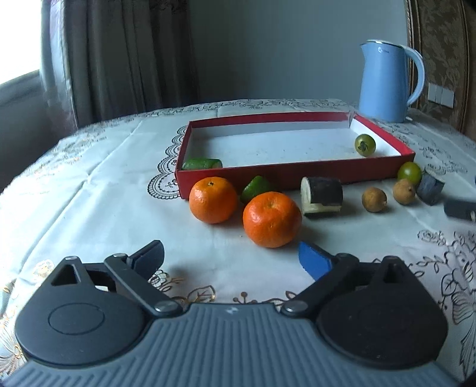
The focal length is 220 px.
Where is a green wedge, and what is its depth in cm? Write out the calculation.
Pixel: (256, 187)
Endpoints: (240, 195), (268, 181)
Size in the image = √((268 - 240)² + (195 - 181)²) = 31 px
Physical size ≈ 2.8 cm
Distance from the camera = focal length × physical size / size in the image = 220 × 2.8 / 31 = 19.9 cm
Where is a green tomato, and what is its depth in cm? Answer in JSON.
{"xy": [365, 145], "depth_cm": 27.3}
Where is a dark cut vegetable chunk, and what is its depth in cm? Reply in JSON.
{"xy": [322, 194], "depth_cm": 17.9}
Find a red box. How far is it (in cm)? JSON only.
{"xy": [297, 174], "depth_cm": 21.6}
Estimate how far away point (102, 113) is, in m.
0.68
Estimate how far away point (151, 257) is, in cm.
12.0
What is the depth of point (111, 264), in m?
0.09
